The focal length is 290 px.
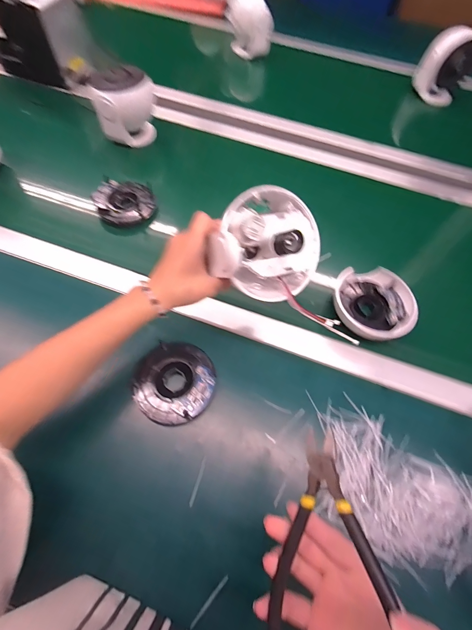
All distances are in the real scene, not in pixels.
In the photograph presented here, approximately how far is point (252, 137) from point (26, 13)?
1.687ft

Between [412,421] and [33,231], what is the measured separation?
838 mm

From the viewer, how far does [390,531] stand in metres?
0.324

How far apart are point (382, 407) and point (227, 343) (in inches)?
8.96

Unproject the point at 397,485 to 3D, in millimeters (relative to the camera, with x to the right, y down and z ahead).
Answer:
(191, 202, 346)

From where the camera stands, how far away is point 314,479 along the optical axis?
222 mm

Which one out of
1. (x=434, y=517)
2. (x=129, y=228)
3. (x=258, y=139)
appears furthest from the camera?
(x=258, y=139)

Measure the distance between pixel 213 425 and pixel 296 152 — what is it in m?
0.677

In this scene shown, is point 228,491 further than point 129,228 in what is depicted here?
No

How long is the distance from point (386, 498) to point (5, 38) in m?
1.111

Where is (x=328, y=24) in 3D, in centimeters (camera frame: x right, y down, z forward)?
(60.3, -189.2, 190.7)

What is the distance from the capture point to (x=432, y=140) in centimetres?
85.8

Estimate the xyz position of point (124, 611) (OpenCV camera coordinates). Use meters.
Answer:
(-0.096, 0.256, 0.253)

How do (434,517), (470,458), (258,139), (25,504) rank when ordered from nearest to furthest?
(25,504), (434,517), (470,458), (258,139)

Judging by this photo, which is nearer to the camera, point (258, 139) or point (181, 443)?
point (181, 443)

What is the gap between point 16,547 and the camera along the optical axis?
9.54 inches

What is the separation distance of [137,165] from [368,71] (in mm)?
768

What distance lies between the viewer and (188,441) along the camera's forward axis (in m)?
0.359

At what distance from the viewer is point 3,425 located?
261 mm

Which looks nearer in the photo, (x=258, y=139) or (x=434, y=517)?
(x=434, y=517)

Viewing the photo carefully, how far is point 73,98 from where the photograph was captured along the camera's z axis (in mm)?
699

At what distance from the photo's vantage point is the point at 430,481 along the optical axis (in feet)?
1.149

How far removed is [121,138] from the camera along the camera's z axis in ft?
1.950
